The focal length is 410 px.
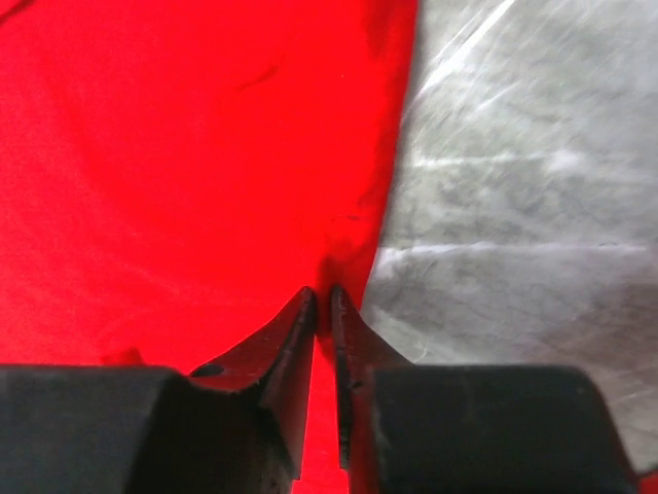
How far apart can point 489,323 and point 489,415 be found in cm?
12.1

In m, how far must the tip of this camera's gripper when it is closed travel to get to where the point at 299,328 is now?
0.042

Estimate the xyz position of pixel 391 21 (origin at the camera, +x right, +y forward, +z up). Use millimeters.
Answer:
(15, 109, 61)

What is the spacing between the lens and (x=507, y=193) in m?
0.122

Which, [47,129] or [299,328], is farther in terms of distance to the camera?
[47,129]

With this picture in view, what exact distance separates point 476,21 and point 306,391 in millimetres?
119

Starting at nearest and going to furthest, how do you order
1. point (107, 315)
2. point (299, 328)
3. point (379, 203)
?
point (299, 328), point (379, 203), point (107, 315)

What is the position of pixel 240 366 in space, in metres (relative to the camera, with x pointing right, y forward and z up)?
(-0.018, 0.077, -0.023)

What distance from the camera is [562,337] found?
13.7 centimetres

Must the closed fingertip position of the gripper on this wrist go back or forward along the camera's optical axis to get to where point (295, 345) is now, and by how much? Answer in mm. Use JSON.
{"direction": "back", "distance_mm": 50}

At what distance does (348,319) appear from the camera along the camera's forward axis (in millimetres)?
109

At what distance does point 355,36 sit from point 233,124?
0.052 m

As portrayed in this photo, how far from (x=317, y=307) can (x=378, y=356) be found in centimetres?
7.3

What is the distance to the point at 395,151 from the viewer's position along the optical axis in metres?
0.127

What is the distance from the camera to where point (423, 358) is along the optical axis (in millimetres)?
162

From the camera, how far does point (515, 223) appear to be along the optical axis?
12.5 centimetres

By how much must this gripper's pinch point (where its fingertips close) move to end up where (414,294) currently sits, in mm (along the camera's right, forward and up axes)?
(34, 0, 0)

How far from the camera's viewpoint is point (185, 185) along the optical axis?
0.531 ft

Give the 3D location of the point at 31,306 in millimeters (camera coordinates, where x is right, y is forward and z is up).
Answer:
(-187, 245, -37)

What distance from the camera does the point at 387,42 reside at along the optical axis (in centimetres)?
11.2

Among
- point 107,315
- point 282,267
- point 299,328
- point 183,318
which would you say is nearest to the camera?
point 299,328

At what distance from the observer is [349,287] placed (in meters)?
0.154

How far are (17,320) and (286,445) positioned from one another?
25.9 centimetres

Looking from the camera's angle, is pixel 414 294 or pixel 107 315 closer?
pixel 414 294

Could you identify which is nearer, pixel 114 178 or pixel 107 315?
pixel 114 178

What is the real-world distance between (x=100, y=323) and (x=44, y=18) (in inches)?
6.11

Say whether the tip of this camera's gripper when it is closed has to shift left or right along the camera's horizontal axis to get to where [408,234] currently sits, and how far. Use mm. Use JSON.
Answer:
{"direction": "right", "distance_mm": 30}
